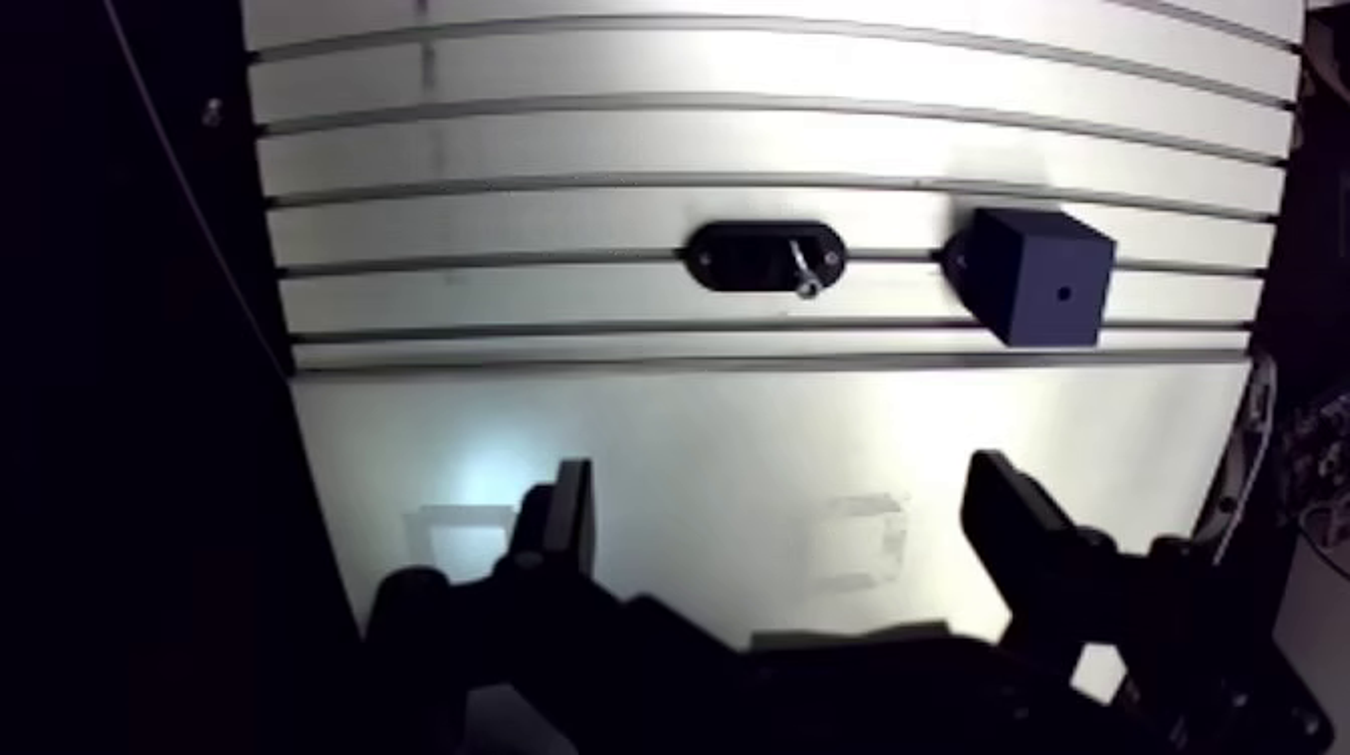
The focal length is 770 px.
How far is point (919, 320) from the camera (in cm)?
52.5
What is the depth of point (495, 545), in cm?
58.1
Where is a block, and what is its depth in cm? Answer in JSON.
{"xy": [1031, 278], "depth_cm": 43.2}
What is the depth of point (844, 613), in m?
0.632
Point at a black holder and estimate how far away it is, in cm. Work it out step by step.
Position in the image: (734, 258)
Edge pixels: (680, 259), (846, 259)
Size in the image = 846 − 680 = 166 px
True size ≈ 10.9 cm
Distance from the camera = focal length × true size ÷ size in the image = 770 × 10.9 ÷ 166 = 50.6 cm
